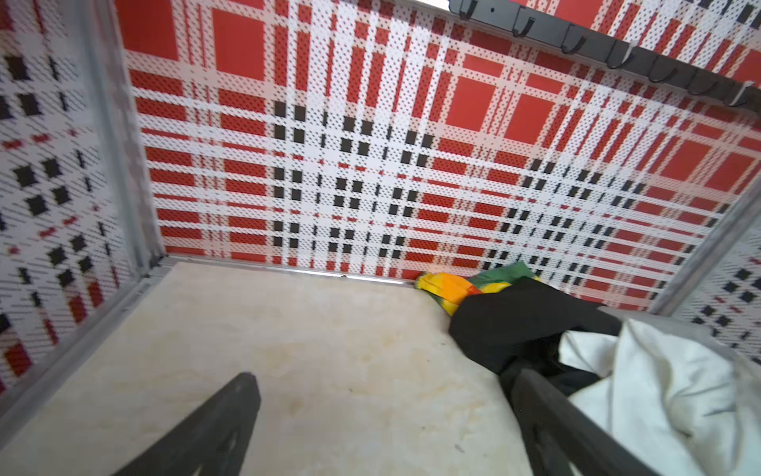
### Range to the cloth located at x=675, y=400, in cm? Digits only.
30.2

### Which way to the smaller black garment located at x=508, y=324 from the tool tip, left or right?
right

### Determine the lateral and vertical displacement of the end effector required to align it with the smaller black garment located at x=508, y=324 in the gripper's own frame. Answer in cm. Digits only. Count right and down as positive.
(19.9, 22.0)

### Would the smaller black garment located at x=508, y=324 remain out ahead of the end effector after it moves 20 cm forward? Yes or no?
Yes

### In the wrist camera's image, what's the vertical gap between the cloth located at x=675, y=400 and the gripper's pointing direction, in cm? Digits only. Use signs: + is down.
20.5

